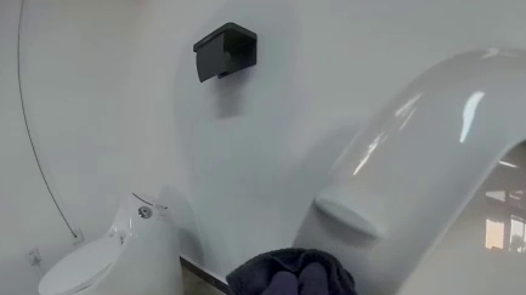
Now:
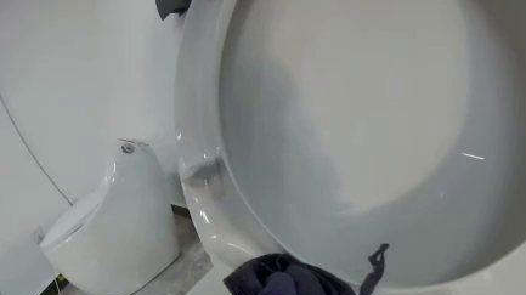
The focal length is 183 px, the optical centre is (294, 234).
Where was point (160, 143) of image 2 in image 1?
[177, 198]
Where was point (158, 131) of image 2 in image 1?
[176, 186]
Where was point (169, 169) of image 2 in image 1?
[181, 224]
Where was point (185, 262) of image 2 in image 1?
out of view
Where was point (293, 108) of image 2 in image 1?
out of view
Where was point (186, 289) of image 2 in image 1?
out of view
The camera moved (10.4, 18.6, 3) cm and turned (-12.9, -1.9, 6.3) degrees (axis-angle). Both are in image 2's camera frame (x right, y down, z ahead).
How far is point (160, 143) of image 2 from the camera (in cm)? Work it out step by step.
Match in image 1: (177, 198)
Lens distortion: too large to triangulate
Estimated depth ≈ 84.2 cm
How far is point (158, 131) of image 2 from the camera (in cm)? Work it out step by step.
Match in image 1: (176, 186)
Lens distortion: too large to triangulate
Estimated depth ≈ 78.9 cm
